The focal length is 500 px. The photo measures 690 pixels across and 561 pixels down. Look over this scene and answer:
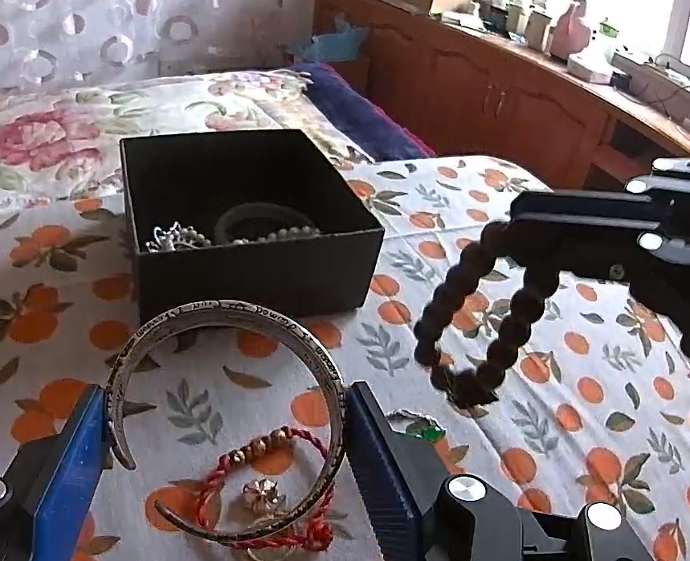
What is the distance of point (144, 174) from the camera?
11.67 inches

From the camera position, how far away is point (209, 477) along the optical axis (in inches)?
7.32

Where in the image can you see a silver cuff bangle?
(229,320)

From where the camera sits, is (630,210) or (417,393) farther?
(417,393)

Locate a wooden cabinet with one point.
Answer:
(508, 83)

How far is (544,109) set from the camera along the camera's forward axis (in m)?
1.366

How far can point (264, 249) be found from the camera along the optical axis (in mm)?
230

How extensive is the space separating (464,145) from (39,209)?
1.580 meters

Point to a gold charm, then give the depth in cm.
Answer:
[269, 495], 18.7 cm

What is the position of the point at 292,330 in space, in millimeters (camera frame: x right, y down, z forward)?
(-13, 12, 122)

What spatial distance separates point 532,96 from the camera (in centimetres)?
138.6

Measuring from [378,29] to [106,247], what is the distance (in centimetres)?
187.6

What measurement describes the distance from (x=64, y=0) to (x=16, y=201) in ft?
4.349

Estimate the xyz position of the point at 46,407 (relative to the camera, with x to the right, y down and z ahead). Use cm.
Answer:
(-13.5, 6.1, 19.3)

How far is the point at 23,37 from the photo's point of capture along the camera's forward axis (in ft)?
4.854

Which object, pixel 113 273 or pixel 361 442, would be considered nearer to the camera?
pixel 361 442

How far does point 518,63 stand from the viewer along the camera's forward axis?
4.542 feet

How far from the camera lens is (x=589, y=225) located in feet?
0.456

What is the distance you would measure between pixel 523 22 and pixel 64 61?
1852mm

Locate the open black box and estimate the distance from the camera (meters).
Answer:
(252,225), 0.323 meters

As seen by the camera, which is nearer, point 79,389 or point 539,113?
point 79,389
